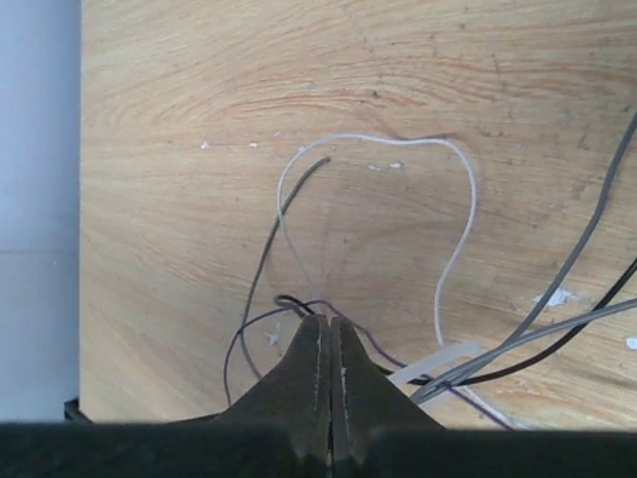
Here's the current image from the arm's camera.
Estimate how far from the lens the point at (217, 324) is. Say it as you would aloud.
Seventeen inches.

How far is the point at (33, 390) to the point at (103, 43)? Say it as you would aloud.
Seventeen inches.

the point at (103, 43) vs the point at (33, 390), which is further away
The point at (33, 390).

55 inches: is the point at (116, 102) farther than that from the camera? Reply YES or NO.
NO.

how far away is the point at (624, 80) from the camera in this shot
Say it as you would aloud.
Eight inches.

